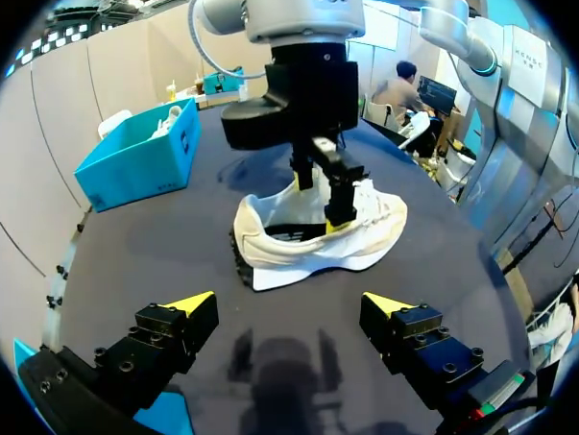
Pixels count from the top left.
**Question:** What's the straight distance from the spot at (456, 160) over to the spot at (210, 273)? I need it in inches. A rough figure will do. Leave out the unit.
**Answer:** 85

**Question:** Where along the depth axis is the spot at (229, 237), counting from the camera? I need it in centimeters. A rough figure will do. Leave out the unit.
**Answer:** 33

